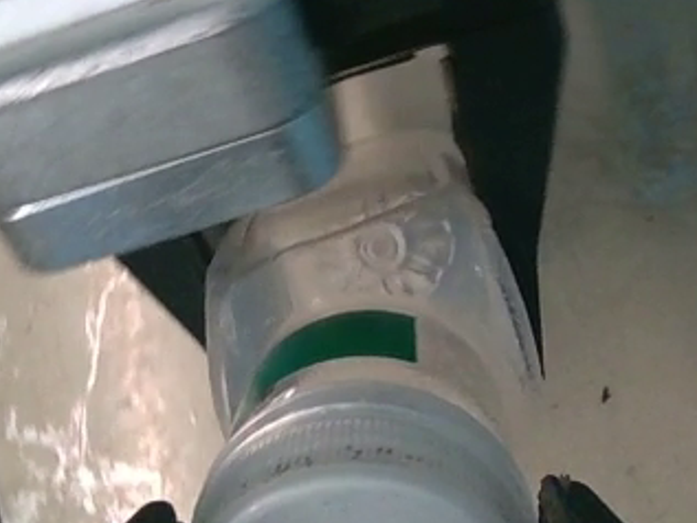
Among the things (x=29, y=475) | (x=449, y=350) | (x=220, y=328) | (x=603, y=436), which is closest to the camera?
(x=449, y=350)

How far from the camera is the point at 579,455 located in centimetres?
28.5

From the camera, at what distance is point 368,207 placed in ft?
0.496

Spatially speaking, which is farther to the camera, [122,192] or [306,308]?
[306,308]

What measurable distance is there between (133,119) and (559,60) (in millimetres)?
85

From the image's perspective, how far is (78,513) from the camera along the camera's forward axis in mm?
309

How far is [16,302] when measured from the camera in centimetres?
31.8

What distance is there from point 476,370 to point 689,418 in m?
0.180

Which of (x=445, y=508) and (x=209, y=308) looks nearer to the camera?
(x=445, y=508)

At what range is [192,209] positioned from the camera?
0.097 meters

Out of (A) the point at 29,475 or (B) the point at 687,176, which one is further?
(A) the point at 29,475

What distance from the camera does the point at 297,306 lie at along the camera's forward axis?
0.444 feet

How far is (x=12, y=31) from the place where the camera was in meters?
0.093

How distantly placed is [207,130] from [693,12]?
24.9cm

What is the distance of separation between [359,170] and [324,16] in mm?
66

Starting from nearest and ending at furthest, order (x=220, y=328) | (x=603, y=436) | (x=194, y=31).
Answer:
(x=194, y=31) < (x=220, y=328) < (x=603, y=436)

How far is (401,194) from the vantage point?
0.153 meters

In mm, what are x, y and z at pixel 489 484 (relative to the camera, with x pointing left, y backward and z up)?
(-15, -91, -23)

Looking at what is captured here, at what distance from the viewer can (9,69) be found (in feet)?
0.293

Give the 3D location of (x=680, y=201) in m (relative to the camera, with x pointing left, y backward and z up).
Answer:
(-0.111, -0.286, 0.020)

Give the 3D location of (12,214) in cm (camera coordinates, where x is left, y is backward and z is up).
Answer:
(3.8, -9.6, 0.5)

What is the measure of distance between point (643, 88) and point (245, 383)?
8.11 inches

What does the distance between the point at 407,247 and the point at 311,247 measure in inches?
0.64
